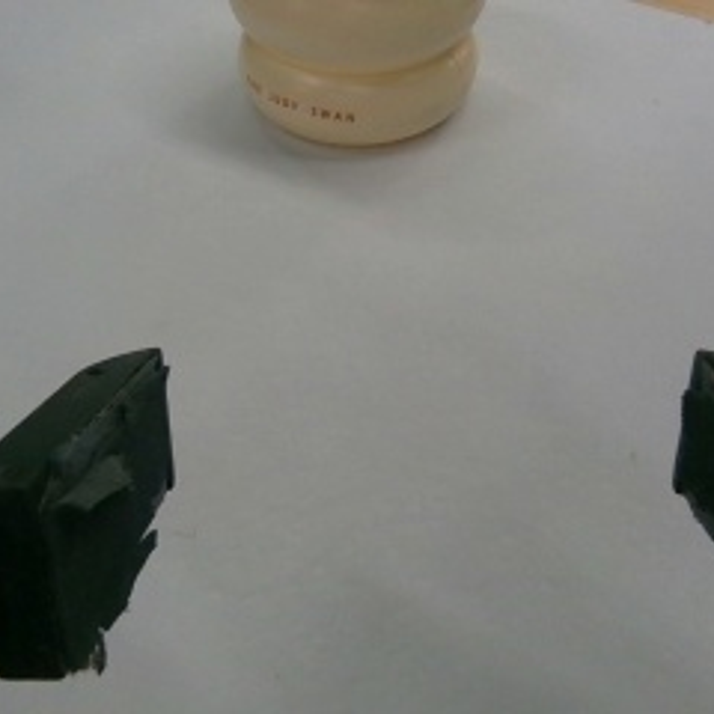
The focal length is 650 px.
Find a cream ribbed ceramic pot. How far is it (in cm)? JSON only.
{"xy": [355, 66], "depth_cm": 23.6}
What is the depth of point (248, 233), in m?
0.241
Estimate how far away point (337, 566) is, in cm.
16.7
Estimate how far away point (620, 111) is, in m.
0.284
